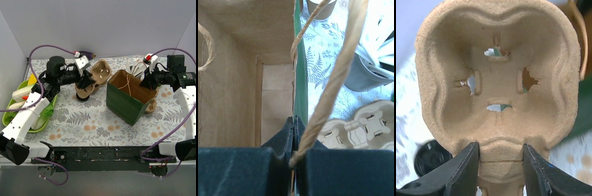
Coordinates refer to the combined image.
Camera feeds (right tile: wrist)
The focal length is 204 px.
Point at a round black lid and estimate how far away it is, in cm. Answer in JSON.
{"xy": [431, 158], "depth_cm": 38.6}
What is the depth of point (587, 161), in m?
0.47
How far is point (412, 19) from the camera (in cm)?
62.8
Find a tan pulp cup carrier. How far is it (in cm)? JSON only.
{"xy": [496, 65], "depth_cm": 17.0}
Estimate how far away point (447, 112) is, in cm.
14.5
